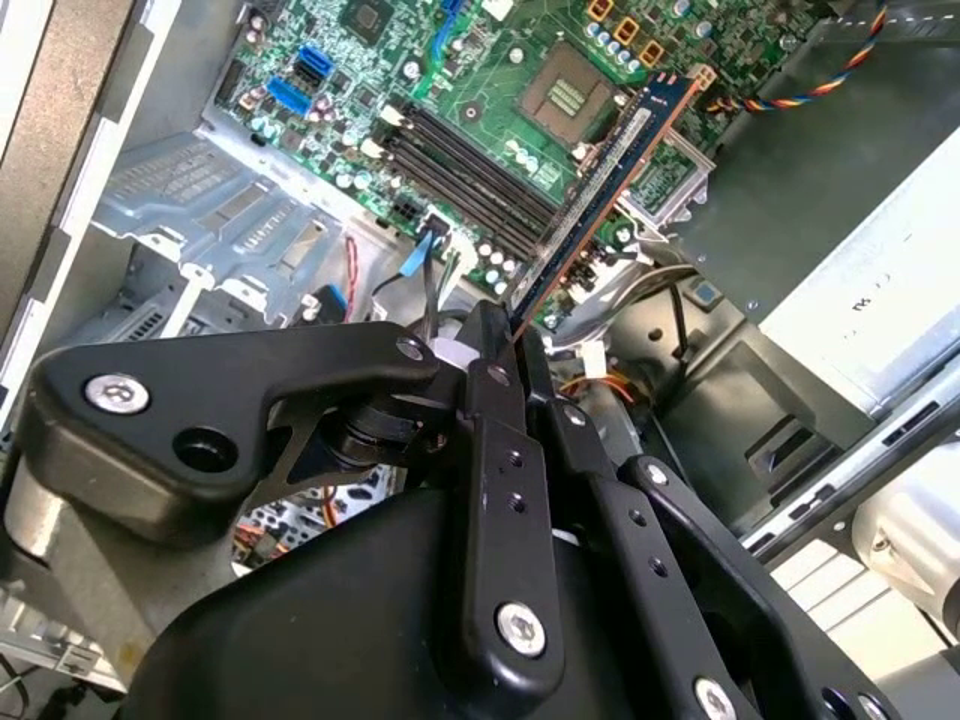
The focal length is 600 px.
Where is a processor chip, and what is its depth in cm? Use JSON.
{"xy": [567, 96], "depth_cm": 33.3}
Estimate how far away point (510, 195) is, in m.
0.354
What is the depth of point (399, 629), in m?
0.064
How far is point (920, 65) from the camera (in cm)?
24.4
